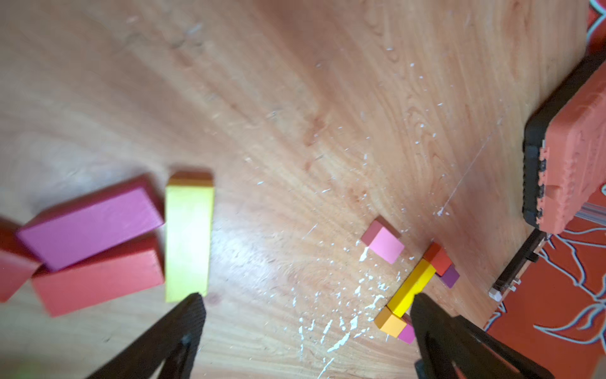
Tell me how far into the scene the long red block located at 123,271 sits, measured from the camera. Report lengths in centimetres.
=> About 14.0 cm from the camera.
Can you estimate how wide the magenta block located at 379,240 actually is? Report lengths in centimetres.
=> It's about 2.8 cm across.
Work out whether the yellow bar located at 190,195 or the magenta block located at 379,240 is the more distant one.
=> The magenta block lies farther out.
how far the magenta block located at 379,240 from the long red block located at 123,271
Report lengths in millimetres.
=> I get 232 mm.
